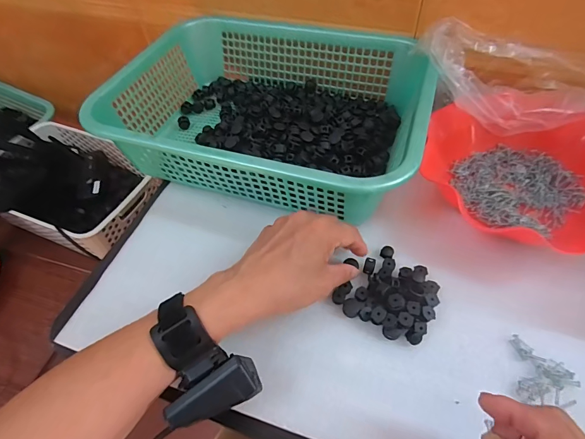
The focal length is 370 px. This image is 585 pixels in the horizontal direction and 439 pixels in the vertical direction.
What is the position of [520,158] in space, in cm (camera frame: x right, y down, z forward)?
(28.5, -7.6, 46.3)

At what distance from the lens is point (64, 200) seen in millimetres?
650

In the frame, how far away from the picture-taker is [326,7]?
52.2 centimetres

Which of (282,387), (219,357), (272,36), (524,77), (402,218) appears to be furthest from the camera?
(272,36)

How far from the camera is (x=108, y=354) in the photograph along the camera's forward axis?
26.6 centimetres

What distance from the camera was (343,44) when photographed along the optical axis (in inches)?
20.71

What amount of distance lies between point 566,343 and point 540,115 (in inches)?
9.03

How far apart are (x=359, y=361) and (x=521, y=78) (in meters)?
0.43

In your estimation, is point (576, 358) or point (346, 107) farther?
point (346, 107)

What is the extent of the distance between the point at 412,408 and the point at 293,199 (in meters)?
0.23

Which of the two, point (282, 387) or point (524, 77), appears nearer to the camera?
point (282, 387)

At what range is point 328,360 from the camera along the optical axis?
341 millimetres

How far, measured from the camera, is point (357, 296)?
36.9 cm

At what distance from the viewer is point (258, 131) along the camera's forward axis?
0.48 m

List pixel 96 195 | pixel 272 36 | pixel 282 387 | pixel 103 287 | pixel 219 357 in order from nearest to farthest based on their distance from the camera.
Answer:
pixel 219 357
pixel 282 387
pixel 103 287
pixel 272 36
pixel 96 195

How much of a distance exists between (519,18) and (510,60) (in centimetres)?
4.9

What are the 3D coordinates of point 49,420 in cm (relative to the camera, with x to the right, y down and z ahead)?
(-15.7, 13.0, 23.9)

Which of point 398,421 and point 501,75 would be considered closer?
point 398,421

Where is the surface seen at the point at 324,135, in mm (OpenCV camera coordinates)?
(40, -106, 464)

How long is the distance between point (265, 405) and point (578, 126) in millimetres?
463

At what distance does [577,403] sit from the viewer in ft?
1.00

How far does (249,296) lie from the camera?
11.48 inches

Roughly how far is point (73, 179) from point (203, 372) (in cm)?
53.8
